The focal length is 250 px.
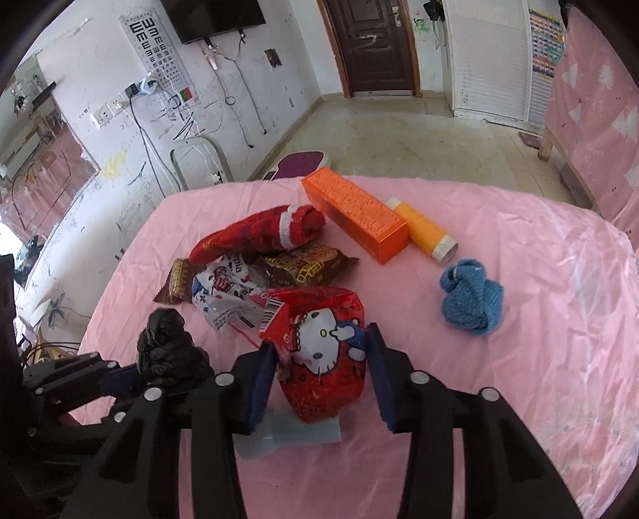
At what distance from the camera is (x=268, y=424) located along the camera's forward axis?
3.69 inches

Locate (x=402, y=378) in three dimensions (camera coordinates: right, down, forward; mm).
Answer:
(30, 39, 80)

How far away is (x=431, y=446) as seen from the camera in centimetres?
4.8

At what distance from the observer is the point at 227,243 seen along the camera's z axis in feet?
0.435

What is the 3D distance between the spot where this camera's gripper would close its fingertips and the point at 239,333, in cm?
5.6

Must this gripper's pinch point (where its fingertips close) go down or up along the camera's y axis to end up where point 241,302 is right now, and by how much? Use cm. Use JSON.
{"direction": "up", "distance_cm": 2.0}

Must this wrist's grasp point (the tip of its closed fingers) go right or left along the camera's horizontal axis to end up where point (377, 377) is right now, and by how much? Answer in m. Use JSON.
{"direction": "right", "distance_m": 0.021}

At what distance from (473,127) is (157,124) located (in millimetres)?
2249

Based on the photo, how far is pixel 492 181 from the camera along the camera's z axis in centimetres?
114.5

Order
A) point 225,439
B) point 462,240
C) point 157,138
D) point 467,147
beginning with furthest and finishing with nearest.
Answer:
point 467,147 > point 157,138 > point 462,240 > point 225,439

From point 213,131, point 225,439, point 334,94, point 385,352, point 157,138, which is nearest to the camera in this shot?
point 225,439

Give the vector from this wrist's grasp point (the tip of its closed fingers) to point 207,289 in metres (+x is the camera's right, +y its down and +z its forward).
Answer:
(-0.067, -0.026, 0.002)

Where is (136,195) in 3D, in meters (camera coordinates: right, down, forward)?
(-0.820, -0.341, 0.824)

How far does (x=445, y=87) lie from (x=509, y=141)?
0.993m

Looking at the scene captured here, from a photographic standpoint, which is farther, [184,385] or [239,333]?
[239,333]

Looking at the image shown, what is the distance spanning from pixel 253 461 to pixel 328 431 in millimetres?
50

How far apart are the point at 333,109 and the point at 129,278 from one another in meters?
2.635

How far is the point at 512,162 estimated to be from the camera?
119.0 cm

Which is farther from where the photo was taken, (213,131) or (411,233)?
(213,131)

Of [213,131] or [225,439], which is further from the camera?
[213,131]

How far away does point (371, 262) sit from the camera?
0.154 meters

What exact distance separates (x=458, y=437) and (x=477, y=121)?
2456 millimetres

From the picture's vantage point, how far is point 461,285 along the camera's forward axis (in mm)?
105

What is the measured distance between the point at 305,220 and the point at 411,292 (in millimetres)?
72

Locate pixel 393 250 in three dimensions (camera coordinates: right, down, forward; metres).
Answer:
(0.045, -0.013, 0.147)

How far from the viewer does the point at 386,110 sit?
192.4cm

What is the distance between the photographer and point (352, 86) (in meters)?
2.214
